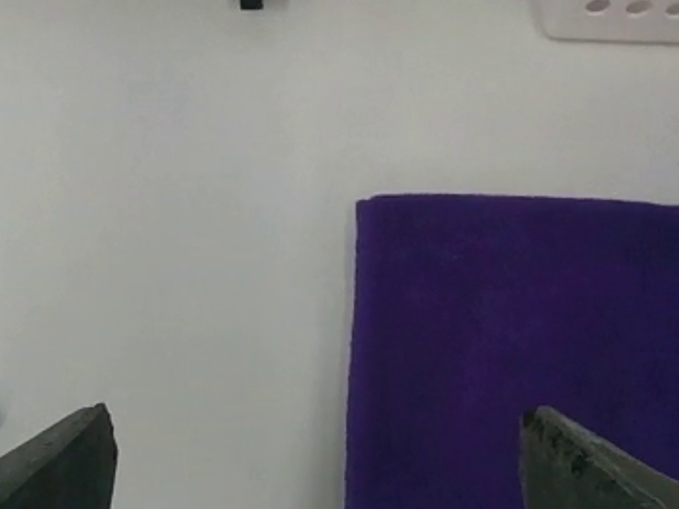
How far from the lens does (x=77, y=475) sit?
0.122m

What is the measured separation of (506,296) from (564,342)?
0.024 meters

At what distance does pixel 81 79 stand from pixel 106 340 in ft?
0.344

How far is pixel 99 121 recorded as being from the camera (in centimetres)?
30.9

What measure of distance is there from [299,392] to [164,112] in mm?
118

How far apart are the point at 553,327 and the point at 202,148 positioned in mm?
139

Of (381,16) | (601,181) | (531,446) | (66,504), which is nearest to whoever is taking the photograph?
(66,504)

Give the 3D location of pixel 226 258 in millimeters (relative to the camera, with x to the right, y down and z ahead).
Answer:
(-39, 2, 290)

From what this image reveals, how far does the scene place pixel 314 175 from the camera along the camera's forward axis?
30.5 cm

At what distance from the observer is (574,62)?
33.1cm

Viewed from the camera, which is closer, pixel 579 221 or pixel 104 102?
pixel 579 221

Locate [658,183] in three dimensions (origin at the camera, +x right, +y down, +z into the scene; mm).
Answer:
(117, -26, 310)

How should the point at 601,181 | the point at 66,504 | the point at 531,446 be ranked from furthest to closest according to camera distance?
1. the point at 601,181
2. the point at 531,446
3. the point at 66,504

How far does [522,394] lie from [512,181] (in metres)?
0.084

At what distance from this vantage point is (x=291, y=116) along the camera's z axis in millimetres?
314

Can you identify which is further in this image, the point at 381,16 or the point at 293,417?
the point at 381,16

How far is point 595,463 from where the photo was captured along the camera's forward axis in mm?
111

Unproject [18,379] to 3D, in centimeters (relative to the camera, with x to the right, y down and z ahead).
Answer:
(-10.5, 4.1, 26.8)

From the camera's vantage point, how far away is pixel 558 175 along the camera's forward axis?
0.310 metres

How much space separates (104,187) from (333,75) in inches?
3.76

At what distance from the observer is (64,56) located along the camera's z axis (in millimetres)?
320

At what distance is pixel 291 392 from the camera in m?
0.271

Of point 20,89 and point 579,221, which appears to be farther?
point 20,89
